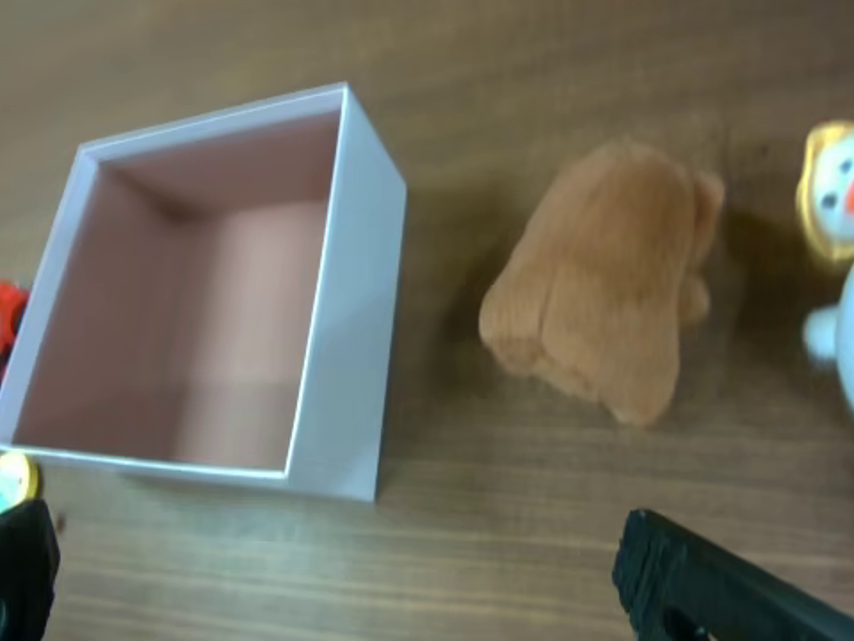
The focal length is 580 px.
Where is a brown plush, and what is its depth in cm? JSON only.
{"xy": [598, 291], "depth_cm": 21.1}
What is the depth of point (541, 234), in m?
0.23
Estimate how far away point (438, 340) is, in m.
0.32
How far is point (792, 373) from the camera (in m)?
0.24
